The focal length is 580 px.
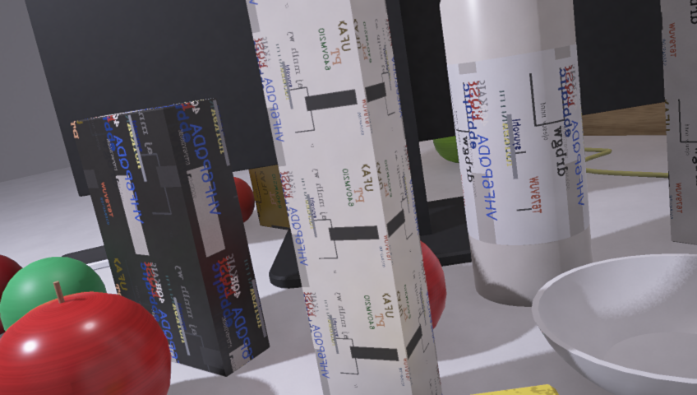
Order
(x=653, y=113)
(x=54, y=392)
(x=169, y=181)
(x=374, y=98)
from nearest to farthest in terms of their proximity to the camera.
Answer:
(x=374, y=98) → (x=54, y=392) → (x=169, y=181) → (x=653, y=113)

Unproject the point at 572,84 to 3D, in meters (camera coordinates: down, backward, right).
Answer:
(-0.065, -0.333, 0.128)

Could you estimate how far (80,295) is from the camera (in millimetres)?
279

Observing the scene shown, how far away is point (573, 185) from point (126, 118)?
0.257 m

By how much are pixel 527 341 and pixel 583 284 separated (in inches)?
1.69

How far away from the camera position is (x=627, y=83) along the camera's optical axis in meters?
0.486

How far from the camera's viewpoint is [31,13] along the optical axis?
48.6 centimetres

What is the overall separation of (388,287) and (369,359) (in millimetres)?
34

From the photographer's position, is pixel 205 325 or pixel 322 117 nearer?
pixel 322 117

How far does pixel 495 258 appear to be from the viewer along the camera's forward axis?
0.358 meters

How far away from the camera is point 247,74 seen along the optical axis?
0.493m

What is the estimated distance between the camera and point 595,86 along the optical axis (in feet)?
1.599

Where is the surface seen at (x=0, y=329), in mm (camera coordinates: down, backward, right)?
(101, -444, -266)

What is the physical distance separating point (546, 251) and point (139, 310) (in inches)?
8.99

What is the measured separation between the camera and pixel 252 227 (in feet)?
2.167

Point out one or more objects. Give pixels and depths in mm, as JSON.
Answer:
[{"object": "box", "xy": [176, 229], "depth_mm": 319}]

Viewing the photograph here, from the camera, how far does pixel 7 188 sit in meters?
1.470

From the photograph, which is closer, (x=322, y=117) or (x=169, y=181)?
(x=322, y=117)
